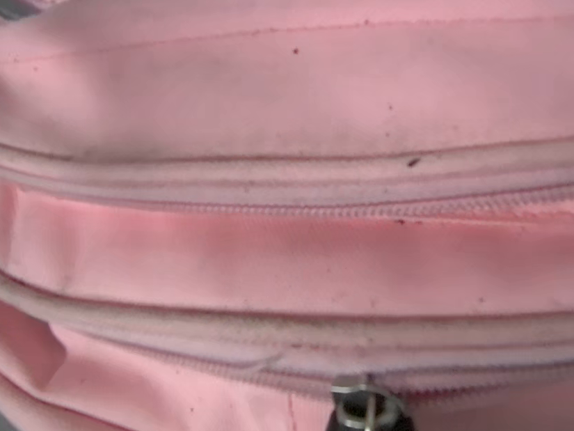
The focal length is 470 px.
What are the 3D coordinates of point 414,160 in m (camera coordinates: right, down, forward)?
(0.024, -0.010, 0.084)

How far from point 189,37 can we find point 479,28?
0.065 m

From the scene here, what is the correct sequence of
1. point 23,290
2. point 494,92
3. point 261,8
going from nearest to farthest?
point 494,92 → point 261,8 → point 23,290

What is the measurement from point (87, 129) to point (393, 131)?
0.071 meters

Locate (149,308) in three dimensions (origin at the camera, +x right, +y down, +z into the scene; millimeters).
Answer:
(-29, 18, 113)

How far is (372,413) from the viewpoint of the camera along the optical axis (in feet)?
0.286

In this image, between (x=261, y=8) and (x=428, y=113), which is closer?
(x=428, y=113)

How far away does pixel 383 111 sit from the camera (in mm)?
86

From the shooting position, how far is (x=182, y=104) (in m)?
0.105

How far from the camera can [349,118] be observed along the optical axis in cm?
8.9

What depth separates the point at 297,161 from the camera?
0.092 metres

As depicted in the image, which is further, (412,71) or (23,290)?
(23,290)

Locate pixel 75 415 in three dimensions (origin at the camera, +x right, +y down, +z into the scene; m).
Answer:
(-0.051, 0.046, 0.138)

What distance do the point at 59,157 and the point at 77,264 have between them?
0.077 feet

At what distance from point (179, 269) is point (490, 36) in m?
0.079

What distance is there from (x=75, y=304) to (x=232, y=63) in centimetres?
6.3

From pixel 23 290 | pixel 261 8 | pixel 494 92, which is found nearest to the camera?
pixel 494 92

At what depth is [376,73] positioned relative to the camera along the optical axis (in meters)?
0.088

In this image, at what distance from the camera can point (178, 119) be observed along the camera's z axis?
0.105 metres

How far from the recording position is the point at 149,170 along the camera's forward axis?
4.22 inches

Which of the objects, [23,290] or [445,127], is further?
[23,290]

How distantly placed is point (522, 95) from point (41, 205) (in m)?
0.112

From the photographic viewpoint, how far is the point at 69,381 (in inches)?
5.29
